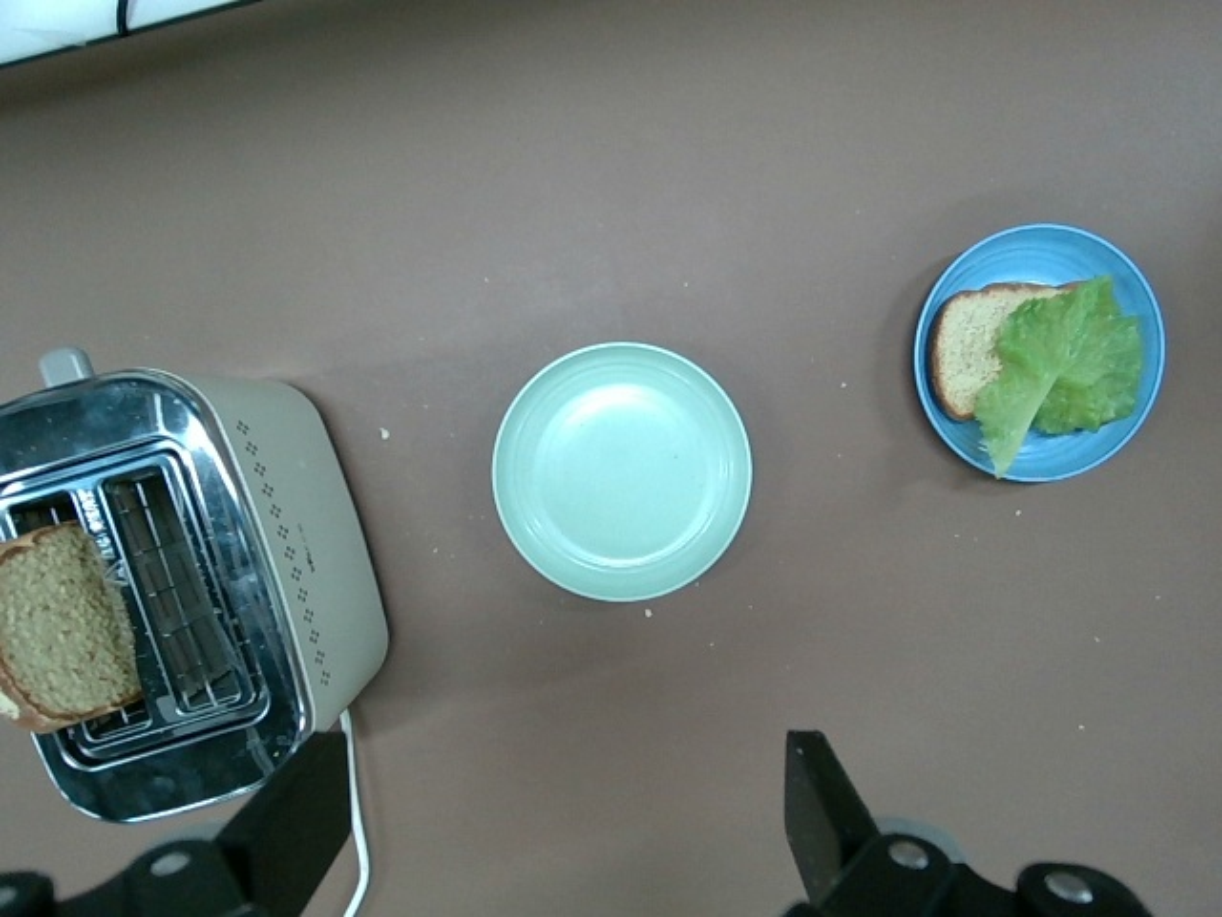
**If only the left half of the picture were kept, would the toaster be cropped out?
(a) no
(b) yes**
a

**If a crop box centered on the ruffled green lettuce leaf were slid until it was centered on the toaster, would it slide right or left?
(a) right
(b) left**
b

